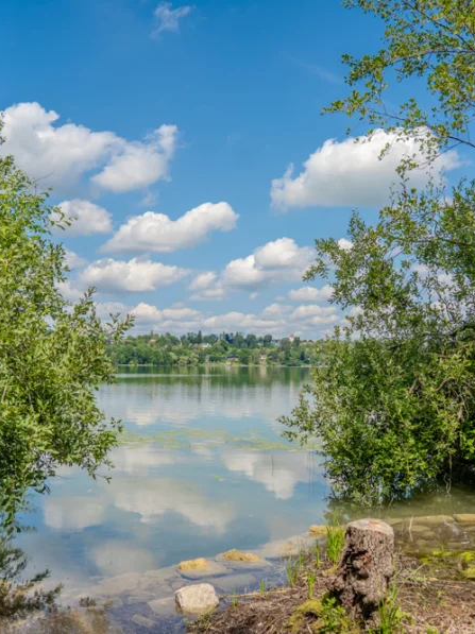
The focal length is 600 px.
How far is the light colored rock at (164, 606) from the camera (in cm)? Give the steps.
Endpoints: (148, 605), (176, 605)
Real size ≈ 37.4 cm
Size in the image = 176 - 148 = 28 px
Distance = focal length × real size / size in the image = 600 × 37.4 / 28 = 801.4 cm
